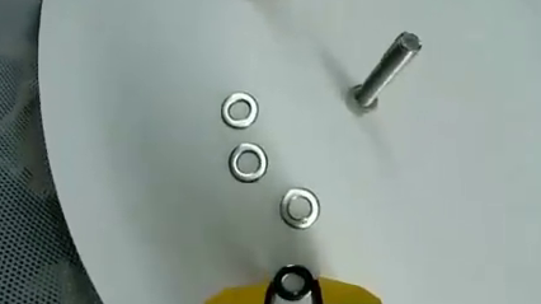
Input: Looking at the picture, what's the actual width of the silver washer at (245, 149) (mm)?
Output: 19 mm or so.
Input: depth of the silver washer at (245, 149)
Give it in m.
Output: Close to 0.133 m.
